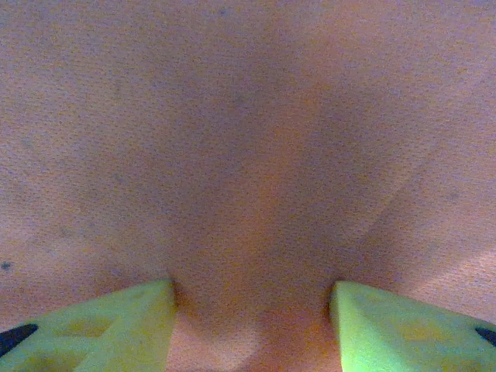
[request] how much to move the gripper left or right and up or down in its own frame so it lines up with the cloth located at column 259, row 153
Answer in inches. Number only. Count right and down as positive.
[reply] 0.1, -1.7
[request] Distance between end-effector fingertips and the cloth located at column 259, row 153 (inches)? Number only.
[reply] 1.7
